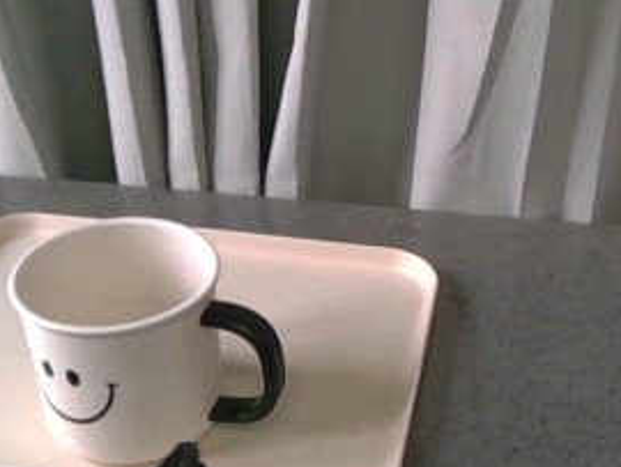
**Say the depth of point column 316, row 120. Tell me briefly.**
Looking through the camera, point column 316, row 120 is about 64.0 cm away.

**Point column 125, row 8 closer than point column 465, row 394? Answer yes or no.**
No

**Kindly provide the distance between point column 118, row 233 and point column 316, row 120. Tell me briefly.**
Measured in 3D, the distance from point column 118, row 233 to point column 316, row 120 is 21.5 cm.

